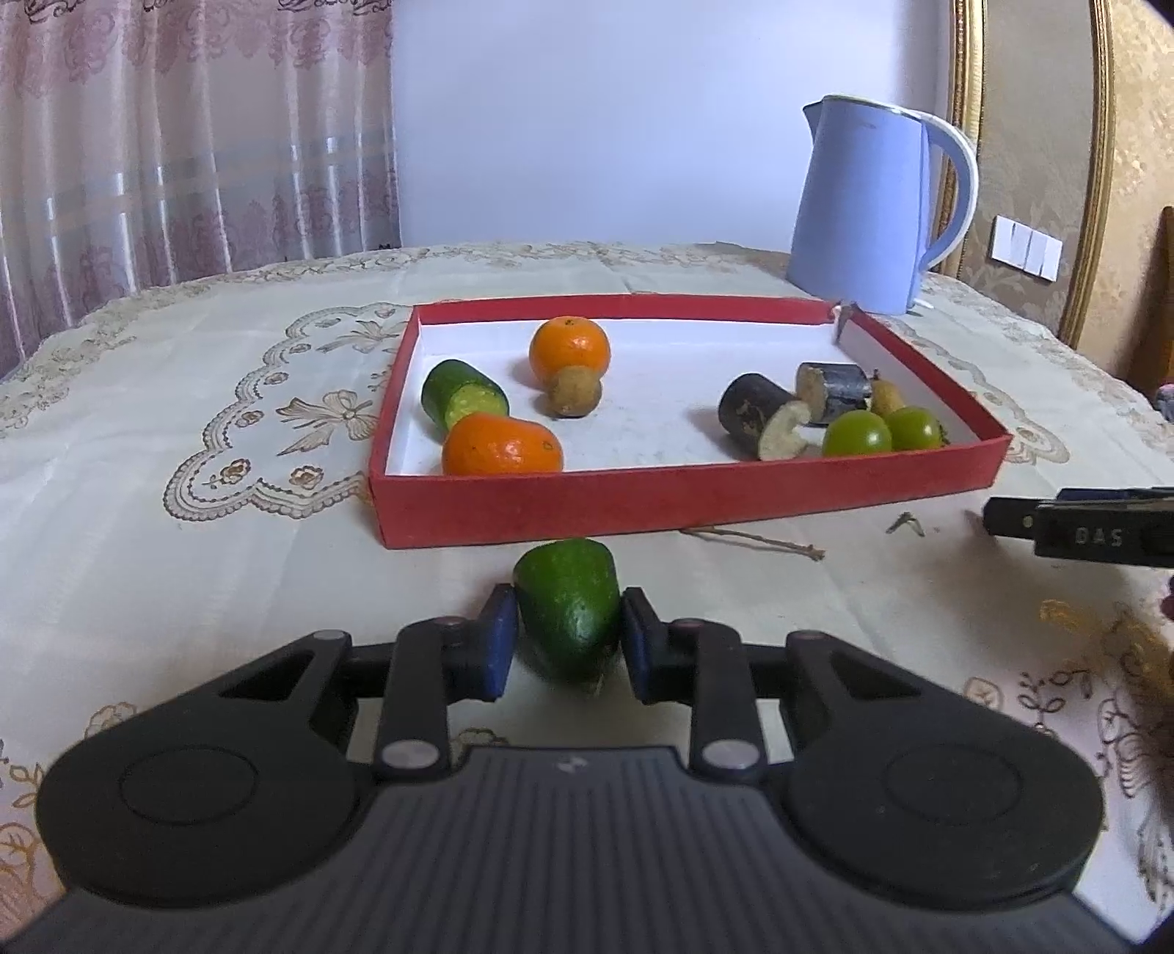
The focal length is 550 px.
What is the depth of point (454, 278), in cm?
49.6
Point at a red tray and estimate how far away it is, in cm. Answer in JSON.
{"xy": [687, 478], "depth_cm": 19.4}
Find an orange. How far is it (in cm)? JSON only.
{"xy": [483, 442], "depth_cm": 19.1}
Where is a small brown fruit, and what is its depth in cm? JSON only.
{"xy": [577, 389], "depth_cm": 26.4}
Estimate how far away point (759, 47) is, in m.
0.809
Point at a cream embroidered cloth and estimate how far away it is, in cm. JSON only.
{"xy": [185, 514], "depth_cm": 20.4}
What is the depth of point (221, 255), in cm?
78.4
